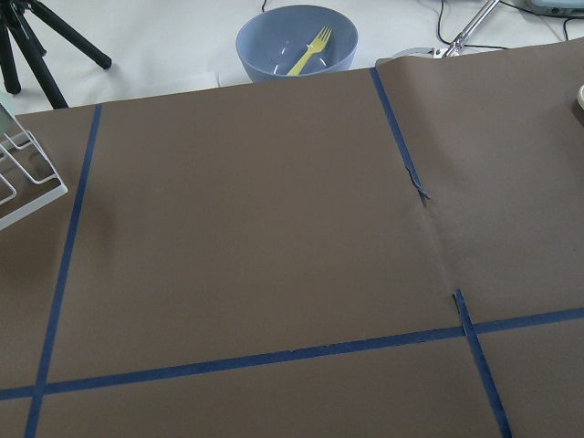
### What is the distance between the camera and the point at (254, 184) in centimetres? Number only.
50.9

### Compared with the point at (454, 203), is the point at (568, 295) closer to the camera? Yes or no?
yes

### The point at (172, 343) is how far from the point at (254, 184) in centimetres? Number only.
20.3

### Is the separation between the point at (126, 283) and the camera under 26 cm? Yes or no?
no

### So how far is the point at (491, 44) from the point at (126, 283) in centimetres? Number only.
75.9

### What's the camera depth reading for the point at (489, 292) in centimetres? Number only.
41.5

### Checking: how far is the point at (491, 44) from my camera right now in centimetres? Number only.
79.2

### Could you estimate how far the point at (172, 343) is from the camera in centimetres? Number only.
40.7

